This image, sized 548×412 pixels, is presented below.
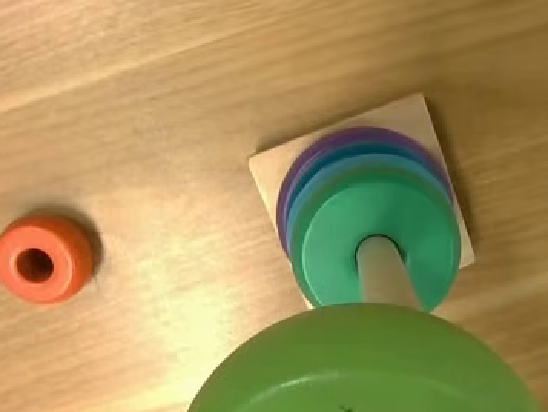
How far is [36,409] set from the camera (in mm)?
334

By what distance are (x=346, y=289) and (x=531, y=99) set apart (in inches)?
5.78

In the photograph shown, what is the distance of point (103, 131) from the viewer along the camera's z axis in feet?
0.987

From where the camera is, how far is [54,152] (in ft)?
1.002

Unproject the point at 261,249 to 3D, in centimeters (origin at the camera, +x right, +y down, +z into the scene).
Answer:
(-0.6, 2.2, 30.4)

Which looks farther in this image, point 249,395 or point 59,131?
point 59,131

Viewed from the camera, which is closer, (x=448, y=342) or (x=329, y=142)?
(x=448, y=342)

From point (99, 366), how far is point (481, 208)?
0.705ft

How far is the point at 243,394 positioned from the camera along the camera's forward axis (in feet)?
0.248

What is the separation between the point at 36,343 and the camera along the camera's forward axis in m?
0.326

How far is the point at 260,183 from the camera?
27.8 centimetres

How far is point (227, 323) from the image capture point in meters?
0.314

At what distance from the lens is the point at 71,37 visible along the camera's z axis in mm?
294

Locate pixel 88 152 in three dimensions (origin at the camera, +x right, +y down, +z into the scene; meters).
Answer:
(-0.088, -0.025, 0.304)

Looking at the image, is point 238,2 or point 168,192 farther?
point 168,192

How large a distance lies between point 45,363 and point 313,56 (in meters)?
0.211

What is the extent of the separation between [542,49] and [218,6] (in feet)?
0.494
